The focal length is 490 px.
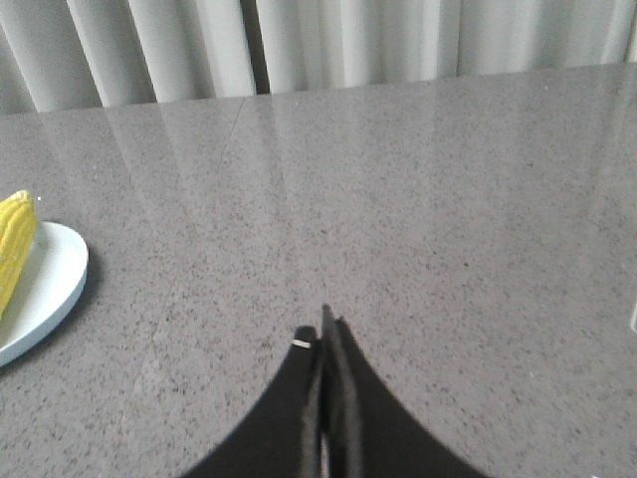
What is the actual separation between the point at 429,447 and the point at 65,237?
17.62 inches

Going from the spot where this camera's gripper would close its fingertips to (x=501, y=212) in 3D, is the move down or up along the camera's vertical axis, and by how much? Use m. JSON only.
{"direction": "up", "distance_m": 0.045}

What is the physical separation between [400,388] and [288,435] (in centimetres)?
24.6

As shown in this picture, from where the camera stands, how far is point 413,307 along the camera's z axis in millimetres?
355

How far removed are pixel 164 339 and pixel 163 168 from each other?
27.6cm

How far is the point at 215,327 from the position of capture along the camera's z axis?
0.357 metres

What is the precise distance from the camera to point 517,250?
39.5 centimetres

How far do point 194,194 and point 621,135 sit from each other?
1.516 feet

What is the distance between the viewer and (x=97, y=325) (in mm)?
372

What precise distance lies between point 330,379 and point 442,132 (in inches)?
20.97

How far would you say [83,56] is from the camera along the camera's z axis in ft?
2.458

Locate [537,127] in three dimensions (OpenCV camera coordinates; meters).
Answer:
(0.256, -0.114, 0.567)

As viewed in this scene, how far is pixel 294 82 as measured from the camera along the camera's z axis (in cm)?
75.0

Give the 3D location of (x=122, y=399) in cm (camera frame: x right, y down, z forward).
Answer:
(-12.2, 10.9, 31.4)

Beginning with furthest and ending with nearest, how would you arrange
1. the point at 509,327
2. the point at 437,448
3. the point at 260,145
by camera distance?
the point at 260,145 > the point at 509,327 > the point at 437,448

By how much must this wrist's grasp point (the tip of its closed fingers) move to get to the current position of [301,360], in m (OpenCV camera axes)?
(-0.006, -0.007, -0.023)

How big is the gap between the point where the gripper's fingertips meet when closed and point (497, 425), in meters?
0.203

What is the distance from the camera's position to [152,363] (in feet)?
1.099

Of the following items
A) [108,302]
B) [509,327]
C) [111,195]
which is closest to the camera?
[509,327]

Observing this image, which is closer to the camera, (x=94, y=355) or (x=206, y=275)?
(x=94, y=355)

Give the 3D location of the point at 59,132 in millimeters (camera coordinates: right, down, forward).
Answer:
(-360, -133, 694)

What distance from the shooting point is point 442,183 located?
19.26 inches

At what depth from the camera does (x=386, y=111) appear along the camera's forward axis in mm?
652

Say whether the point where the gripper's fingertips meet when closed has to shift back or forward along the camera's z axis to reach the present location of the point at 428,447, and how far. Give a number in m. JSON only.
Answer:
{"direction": "back", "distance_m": 0.049}

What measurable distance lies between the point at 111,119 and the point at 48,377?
0.473m

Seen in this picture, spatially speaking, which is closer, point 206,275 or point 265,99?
point 206,275

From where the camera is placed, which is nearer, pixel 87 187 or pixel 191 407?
pixel 191 407
